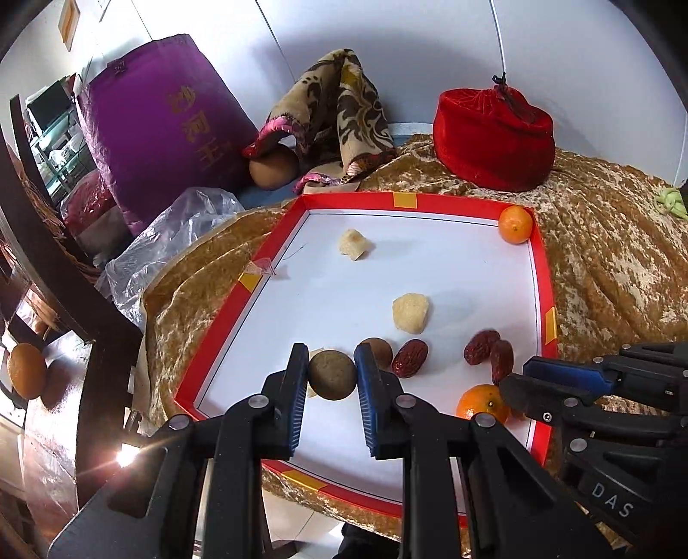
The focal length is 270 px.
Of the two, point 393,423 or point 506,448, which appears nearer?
point 506,448

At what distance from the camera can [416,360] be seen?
0.161 m

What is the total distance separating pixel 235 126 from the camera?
353mm

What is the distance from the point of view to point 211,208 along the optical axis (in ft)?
1.040

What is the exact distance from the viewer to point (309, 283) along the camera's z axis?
0.244m

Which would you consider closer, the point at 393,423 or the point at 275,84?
the point at 393,423

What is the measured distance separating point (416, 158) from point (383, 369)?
25.9cm

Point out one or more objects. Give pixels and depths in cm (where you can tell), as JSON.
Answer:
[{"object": "glossy floor", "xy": [125, 456]}, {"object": "plain white wall", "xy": [430, 65], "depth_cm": 28.4}]

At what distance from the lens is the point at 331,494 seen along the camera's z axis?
112mm

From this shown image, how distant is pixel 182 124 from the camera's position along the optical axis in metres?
0.273

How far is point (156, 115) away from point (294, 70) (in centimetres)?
28.7

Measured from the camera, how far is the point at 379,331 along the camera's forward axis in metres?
0.195

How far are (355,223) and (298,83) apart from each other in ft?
0.620

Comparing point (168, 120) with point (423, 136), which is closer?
point (168, 120)

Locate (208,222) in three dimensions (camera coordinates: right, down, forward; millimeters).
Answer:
(-151, -74, 296)

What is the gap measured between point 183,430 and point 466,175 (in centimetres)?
33.9

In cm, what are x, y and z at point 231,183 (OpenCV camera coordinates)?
(-16.3, -16.0, 38.7)

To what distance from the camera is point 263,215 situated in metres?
0.297
